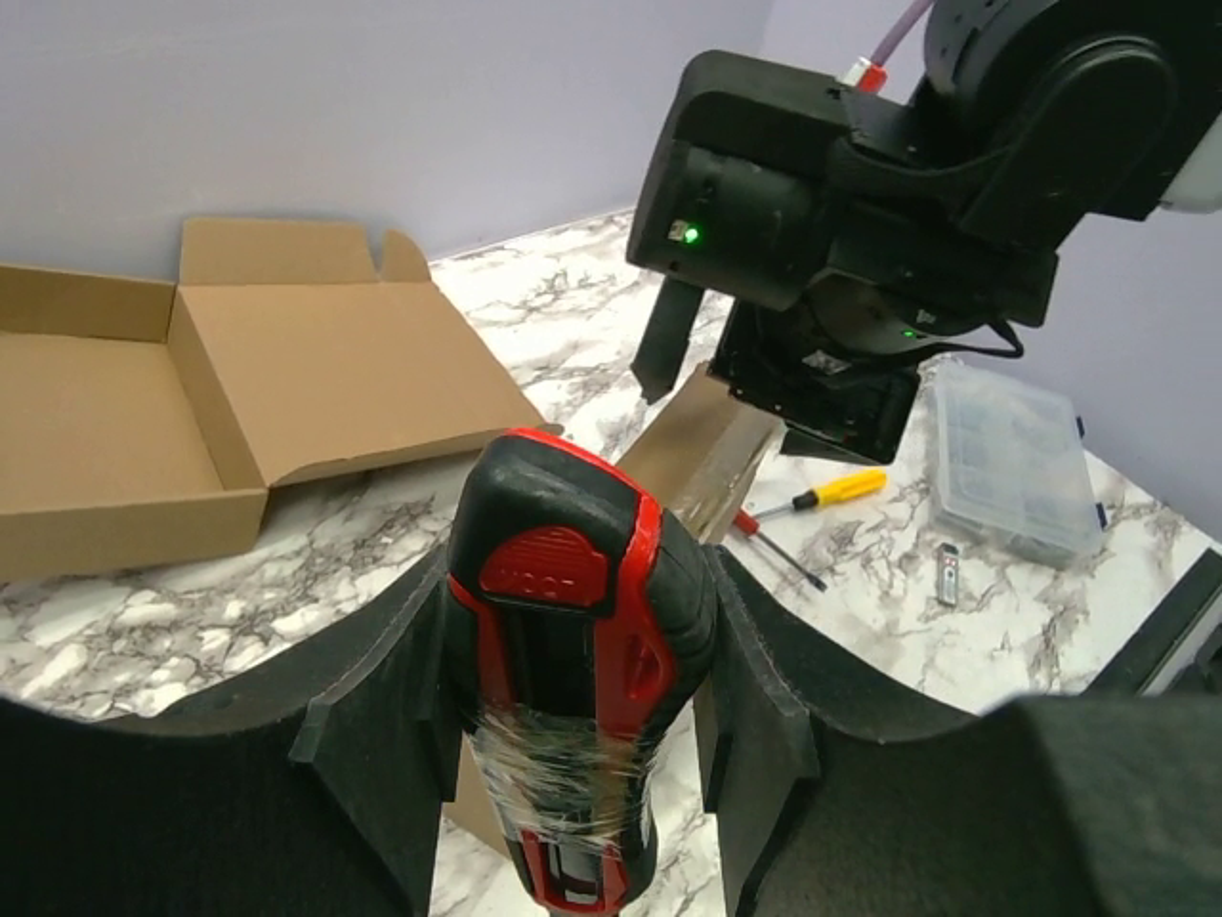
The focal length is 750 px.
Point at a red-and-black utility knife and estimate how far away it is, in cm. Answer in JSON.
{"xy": [583, 587], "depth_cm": 10.1}
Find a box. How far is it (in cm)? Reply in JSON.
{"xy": [159, 402], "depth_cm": 60.3}
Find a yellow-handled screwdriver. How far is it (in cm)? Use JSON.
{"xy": [867, 482], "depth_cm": 66.6}
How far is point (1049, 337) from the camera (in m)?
0.780
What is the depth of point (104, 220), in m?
0.595
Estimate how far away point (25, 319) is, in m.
0.587
